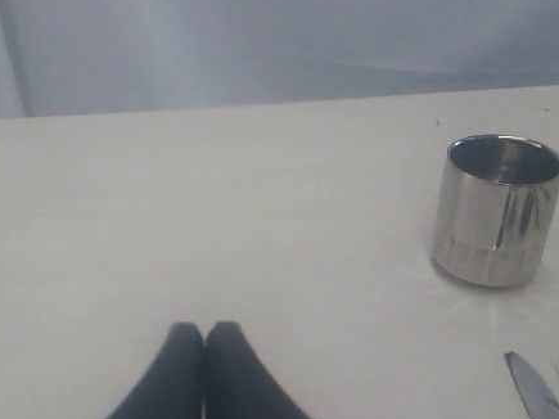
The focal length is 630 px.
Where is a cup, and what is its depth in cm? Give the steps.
Location: (503, 224)
Endpoints: (483, 285), (510, 136)
Apparent size = √((510 - 483)² + (285 - 136)²) = 151 px
True size ≈ 9.9 cm
Depth = focal length × true size / apparent size = 630 × 9.9 / 151 = 41.3 cm
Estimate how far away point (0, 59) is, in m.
0.844
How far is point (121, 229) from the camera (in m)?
0.496
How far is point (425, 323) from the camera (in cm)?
38.7
